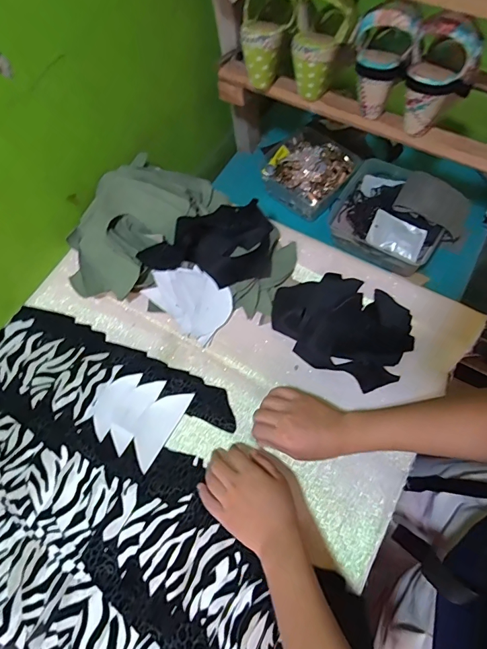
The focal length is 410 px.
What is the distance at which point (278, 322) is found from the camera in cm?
59.4

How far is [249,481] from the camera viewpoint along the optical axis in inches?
18.21

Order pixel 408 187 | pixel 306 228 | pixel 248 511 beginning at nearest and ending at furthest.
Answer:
pixel 248 511, pixel 408 187, pixel 306 228

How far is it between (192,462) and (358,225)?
503mm

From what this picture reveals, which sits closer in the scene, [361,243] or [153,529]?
[153,529]

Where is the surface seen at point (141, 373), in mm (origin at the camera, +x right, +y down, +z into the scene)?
(-142, 68, 596)

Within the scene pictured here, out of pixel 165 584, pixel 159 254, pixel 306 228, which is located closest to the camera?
pixel 165 584

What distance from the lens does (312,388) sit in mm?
575

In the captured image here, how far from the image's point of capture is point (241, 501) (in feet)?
1.479

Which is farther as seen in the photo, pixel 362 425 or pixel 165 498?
pixel 165 498

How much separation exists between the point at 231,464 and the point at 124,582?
18.0 cm

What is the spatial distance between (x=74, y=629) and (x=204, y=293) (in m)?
0.428

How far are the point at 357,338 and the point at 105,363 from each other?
36.3 cm

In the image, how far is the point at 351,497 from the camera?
0.524m

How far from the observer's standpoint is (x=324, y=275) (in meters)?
0.620

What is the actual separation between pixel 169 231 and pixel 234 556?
45.2 cm

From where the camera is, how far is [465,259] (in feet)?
2.522

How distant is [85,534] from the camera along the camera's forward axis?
0.523 meters

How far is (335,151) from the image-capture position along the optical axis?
2.666 feet

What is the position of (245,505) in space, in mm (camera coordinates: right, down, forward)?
(4, 190, 445)

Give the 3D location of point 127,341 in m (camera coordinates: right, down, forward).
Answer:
(-0.172, 0.024, 0.634)

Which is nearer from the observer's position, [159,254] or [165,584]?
[165,584]

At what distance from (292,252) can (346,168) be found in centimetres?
28.2
